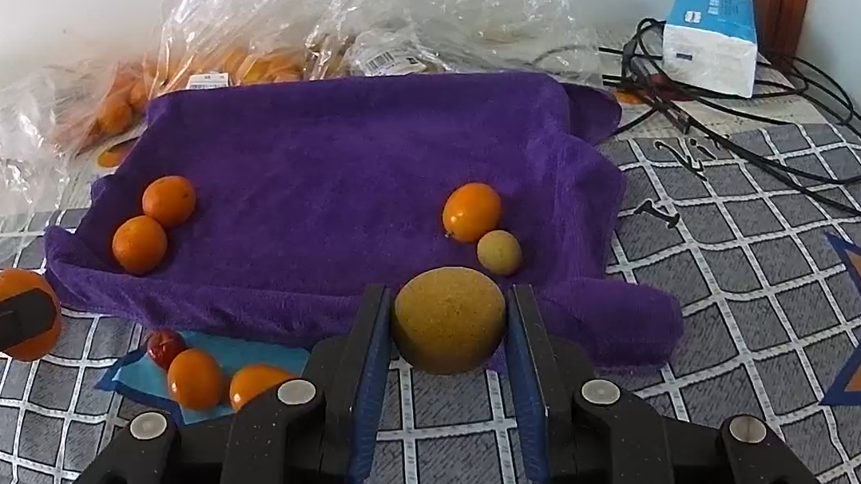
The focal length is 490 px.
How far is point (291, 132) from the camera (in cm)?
38.7
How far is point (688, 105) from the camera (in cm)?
39.1
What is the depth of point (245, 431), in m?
0.062
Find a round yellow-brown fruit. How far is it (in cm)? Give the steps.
Position in the image: (449, 316)
Opposite edges: (448, 267), (448, 374)
Size in the image = 374 − 267 = 107 px
Real size ≈ 2.4 cm
Depth = focal length × real size ÷ size in the image = 490 × 2.4 ÷ 107 = 11.0 cm
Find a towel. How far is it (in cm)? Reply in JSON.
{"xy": [325, 187], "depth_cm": 33.4}
